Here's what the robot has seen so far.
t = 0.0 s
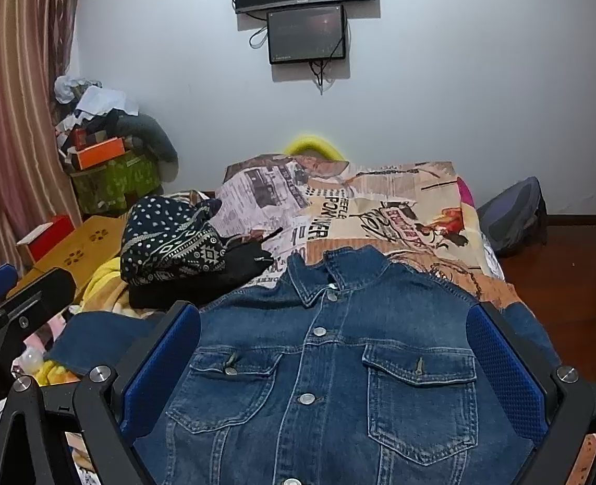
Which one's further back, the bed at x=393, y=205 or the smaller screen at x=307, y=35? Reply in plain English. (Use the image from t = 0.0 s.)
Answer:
Comparing the bed at x=393, y=205 with the smaller screen at x=307, y=35, the object at greater depth is the smaller screen.
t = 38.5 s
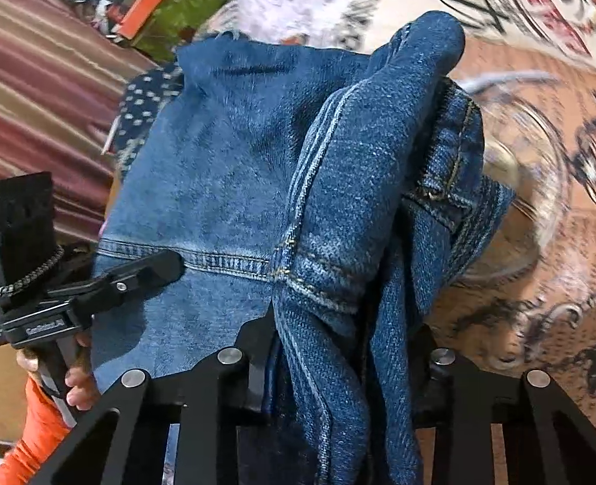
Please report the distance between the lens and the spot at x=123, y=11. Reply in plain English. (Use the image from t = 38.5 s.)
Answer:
Relative to the camera, the spot at x=123, y=11 sits at a depth of 1.12 m.
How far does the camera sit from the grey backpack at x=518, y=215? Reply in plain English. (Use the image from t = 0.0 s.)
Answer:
The distance between the lens and the grey backpack at x=518, y=215 is 1.33 m.
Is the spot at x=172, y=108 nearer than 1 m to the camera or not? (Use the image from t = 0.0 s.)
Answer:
no
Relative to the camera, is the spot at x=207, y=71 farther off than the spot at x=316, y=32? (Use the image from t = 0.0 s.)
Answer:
yes
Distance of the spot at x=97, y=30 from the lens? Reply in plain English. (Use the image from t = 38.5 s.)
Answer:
The depth of the spot at x=97, y=30 is 1.29 m.
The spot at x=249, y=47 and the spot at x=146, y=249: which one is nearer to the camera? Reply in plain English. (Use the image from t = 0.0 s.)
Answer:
The nearer to the camera, of the spot at x=249, y=47 and the spot at x=146, y=249, is the spot at x=146, y=249.
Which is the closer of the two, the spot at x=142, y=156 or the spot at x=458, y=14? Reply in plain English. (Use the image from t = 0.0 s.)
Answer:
Depth-wise, of the spot at x=142, y=156 and the spot at x=458, y=14, the nearer is the spot at x=458, y=14.
